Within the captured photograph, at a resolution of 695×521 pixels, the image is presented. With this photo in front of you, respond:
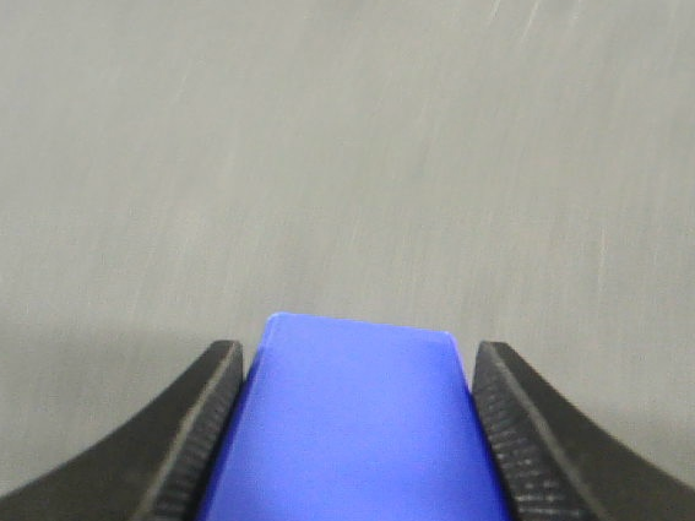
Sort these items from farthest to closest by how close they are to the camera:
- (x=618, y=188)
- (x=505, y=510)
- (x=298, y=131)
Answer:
1. (x=298, y=131)
2. (x=618, y=188)
3. (x=505, y=510)

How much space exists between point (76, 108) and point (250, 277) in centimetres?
14.5

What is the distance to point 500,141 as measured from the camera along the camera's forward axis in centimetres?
31.6

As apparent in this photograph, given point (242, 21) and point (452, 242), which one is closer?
point (452, 242)

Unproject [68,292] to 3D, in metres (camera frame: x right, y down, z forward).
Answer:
(-0.159, 0.018, 0.354)

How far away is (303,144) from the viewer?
13.16 inches

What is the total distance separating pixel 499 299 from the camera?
0.313 m

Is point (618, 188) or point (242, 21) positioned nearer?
point (618, 188)

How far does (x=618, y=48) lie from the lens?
308 millimetres

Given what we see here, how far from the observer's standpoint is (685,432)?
0.974ft

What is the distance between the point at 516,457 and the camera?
0.288 ft

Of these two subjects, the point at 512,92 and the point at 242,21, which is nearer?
the point at 512,92

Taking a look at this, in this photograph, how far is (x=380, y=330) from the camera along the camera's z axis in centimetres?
13.0

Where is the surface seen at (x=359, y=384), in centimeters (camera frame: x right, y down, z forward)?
(0.2, 2.0, 10.1)

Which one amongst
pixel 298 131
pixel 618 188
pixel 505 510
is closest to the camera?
pixel 505 510

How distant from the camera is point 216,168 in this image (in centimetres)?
34.2

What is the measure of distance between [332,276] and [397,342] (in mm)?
205

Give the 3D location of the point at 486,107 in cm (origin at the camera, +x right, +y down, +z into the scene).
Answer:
(7.3, -8.1, 31.8)

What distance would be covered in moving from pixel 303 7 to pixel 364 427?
0.946 feet

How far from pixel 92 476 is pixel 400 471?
3.8 centimetres

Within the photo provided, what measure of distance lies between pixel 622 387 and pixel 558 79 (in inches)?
6.28

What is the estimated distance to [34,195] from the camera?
0.360 meters

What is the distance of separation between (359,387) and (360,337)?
26 mm
